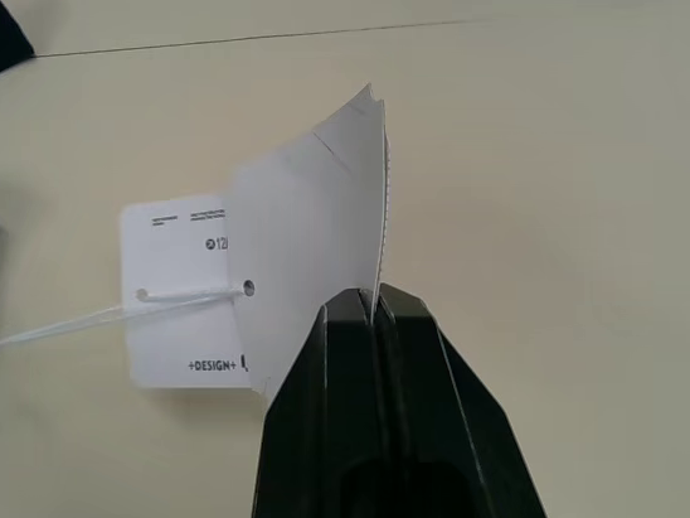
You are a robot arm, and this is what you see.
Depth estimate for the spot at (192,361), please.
15.9 cm.
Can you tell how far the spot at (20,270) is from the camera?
22.8 cm.
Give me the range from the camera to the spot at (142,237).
17.1 cm.
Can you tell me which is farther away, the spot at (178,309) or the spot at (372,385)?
The spot at (178,309).
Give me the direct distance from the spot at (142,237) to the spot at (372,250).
11.0 cm.
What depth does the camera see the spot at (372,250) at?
9.2 cm.
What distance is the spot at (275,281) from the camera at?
13.5 cm.
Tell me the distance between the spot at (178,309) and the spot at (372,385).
10.9 cm.
